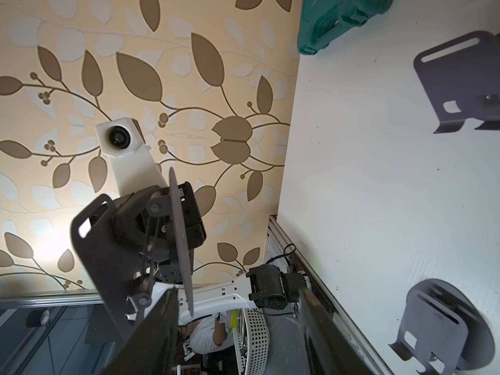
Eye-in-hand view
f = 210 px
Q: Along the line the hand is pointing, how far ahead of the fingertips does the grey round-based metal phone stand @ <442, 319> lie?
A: 0.086 meters.
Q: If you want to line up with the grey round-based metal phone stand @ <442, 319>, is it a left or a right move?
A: Right.
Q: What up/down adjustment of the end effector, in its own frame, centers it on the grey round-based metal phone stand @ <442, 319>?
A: Down by 0.144 meters.
